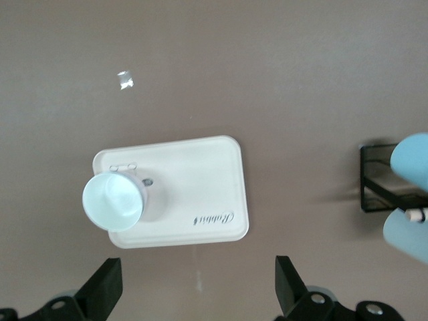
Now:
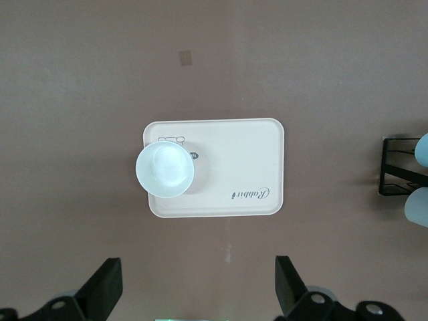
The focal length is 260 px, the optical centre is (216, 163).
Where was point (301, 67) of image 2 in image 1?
[252, 76]
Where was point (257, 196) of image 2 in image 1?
[221, 221]
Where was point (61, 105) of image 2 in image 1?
[11, 141]
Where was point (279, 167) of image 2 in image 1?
[241, 188]
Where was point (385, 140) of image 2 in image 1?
[362, 148]
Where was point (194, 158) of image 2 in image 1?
[148, 185]
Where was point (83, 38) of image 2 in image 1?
[21, 71]
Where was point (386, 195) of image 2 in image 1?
[369, 212]
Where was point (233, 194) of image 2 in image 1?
[195, 220]
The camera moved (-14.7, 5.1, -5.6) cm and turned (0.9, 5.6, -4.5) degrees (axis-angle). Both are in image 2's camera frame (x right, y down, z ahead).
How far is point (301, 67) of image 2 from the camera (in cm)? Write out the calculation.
In image 1: (252, 76)
Lens distortion: small
Corrected for the turn = (252, 76) rotated by (-0.9, -5.6, 4.5) degrees = (233, 83)
Shift in x = 233 − 301 = -68 px
Pixels from centre = 233 − 216 = 17 px
Depth = (focal length × move right − pixels from centre × move ahead) / shift = (260 × (-14.7) − 17 × (-5.6)) / (-68) = (-3822 − (-95.2)) / (-68) = -3726.8 / (-68) = 54.8 cm
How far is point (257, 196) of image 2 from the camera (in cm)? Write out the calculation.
In image 1: (221, 221)
Lens distortion: small
Corrected for the turn = (221, 221) rotated by (-0.9, -5.6, 4.5) degrees = (191, 225)
Shift in x = 191 − 257 = -66 px
Pixels from centre = 191 − 216 = -25 px
Depth = (focal length × move right − pixels from centre × move ahead) / shift = (260 × (-14.7) − (-25) × (-5.6)) / (-66) = (-3822 − 140) / (-66) = -3962 / (-66) = 60.0 cm
